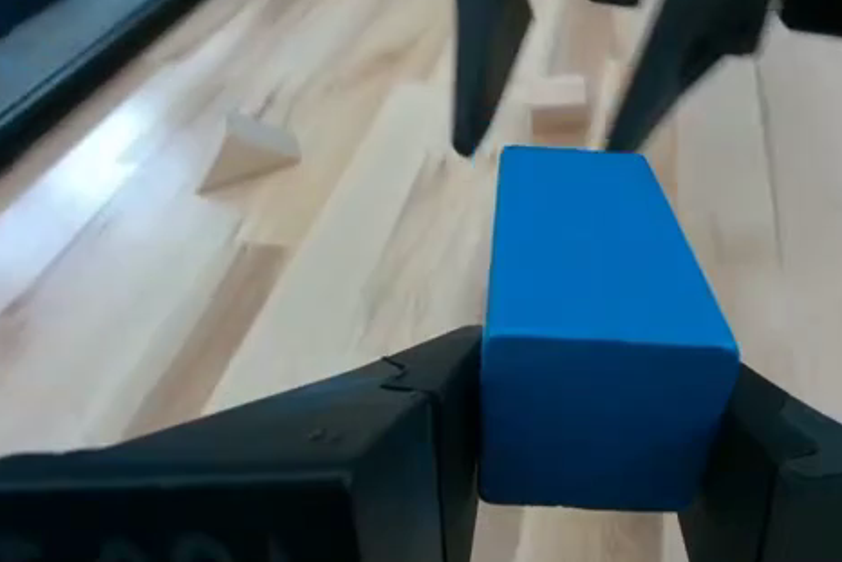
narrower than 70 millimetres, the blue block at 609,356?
Yes.
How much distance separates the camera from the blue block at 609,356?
Roughly 7.4 centimetres from the viewpoint.
